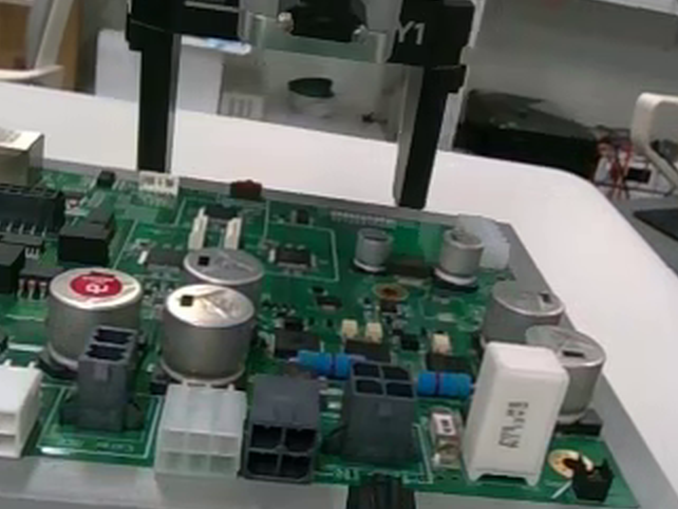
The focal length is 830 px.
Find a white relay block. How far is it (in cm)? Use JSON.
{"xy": [516, 406], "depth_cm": 15.0}
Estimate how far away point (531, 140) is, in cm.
263.3
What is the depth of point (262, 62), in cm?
281.2
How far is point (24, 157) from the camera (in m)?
0.244
